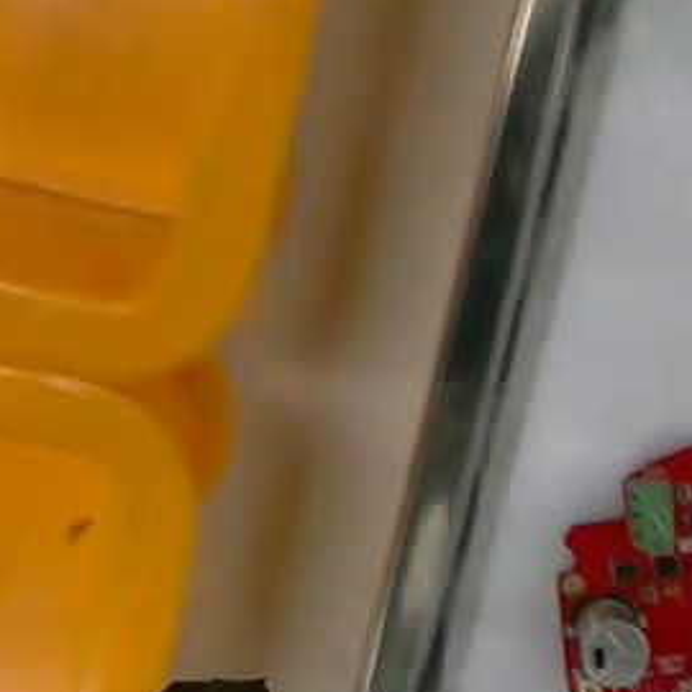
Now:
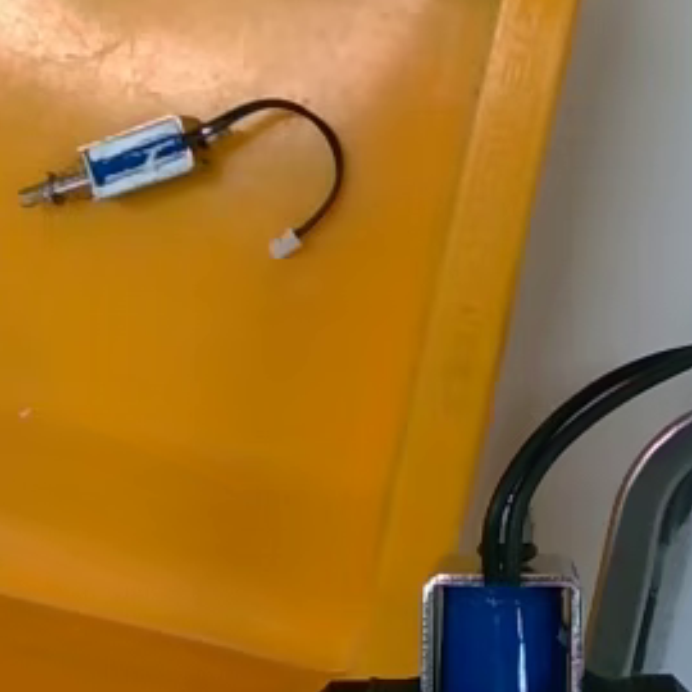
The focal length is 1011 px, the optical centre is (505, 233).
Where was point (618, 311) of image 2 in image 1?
out of view
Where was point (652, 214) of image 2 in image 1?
out of view
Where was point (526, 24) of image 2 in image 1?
out of view
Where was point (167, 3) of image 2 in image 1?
out of view
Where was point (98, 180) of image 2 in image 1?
out of view
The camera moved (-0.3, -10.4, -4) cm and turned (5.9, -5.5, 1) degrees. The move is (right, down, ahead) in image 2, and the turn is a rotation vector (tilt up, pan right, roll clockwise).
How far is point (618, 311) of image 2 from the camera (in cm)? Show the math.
Same point in image 1: out of view, so can't triangulate
Depth by eye ≈ 28.4 cm
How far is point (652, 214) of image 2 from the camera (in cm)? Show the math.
Same point in image 1: out of view, so can't triangulate
Depth by eye ≈ 28.3 cm
